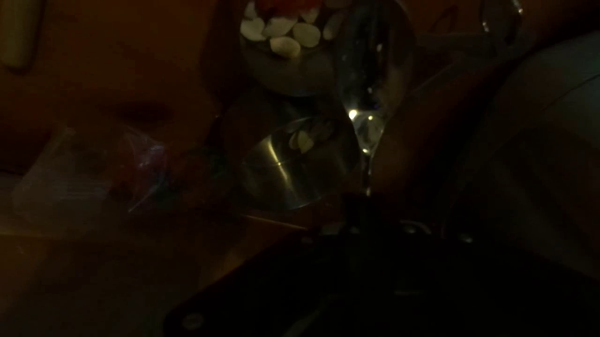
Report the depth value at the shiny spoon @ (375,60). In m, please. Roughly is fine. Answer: About 0.13 meters.
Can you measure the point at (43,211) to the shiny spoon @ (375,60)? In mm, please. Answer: About 195 millimeters.
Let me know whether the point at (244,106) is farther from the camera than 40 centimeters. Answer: No.
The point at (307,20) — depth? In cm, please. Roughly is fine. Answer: About 16 centimeters.
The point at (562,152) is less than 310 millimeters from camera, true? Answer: Yes.
